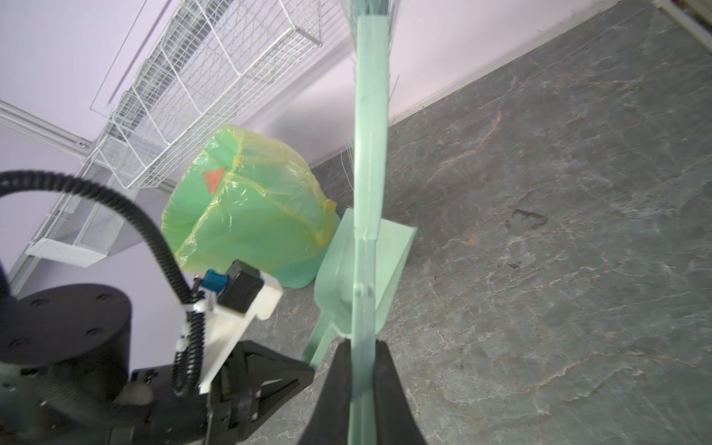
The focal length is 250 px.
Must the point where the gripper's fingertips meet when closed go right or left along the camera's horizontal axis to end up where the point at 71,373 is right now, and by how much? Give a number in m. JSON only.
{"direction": "left", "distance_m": 0.160}

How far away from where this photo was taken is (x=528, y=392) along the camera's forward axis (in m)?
0.280

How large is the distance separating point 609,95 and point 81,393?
60.3 centimetres

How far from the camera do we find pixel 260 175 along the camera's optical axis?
358mm

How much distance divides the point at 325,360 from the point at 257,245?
231mm

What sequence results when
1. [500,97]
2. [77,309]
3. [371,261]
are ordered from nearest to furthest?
[371,261], [77,309], [500,97]

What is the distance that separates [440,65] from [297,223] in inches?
16.11

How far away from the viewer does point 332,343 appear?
0.455 m

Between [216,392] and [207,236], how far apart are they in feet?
0.669

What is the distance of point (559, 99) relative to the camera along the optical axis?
383 millimetres

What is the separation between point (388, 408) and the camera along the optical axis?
0.064m

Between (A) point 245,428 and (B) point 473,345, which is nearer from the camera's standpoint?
(A) point 245,428

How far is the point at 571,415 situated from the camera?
255mm

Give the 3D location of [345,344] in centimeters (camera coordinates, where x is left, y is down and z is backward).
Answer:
(0.5, 4.3, -8.9)

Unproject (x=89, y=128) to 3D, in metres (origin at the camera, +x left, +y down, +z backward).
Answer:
(0.682, -0.202, -0.628)

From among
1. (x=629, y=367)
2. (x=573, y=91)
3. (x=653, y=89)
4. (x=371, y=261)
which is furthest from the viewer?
(x=573, y=91)

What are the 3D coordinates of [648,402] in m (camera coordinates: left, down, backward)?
(-0.267, 0.164, -0.231)

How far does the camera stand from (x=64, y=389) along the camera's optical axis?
139 millimetres

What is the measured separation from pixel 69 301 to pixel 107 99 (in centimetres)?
63.2

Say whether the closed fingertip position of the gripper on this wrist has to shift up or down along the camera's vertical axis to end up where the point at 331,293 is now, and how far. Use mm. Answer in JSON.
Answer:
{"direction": "down", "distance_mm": 50}

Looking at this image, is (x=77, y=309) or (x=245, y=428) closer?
(x=77, y=309)

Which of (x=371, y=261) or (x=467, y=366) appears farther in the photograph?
(x=467, y=366)

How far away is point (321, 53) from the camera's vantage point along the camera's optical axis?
50.2 centimetres

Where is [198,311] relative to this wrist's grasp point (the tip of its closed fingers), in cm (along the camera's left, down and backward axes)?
(12.0, 1.8, -9.2)

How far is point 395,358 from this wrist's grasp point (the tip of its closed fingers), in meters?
0.328

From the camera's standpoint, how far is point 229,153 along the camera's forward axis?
0.477 m

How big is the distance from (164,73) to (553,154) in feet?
2.323
